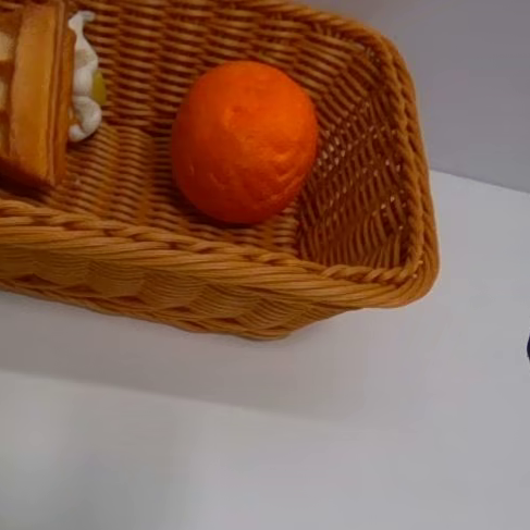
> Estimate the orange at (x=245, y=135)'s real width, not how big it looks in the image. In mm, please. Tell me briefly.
69 millimetres or so.
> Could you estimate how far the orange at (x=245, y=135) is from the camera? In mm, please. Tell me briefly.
Approximately 330 millimetres.
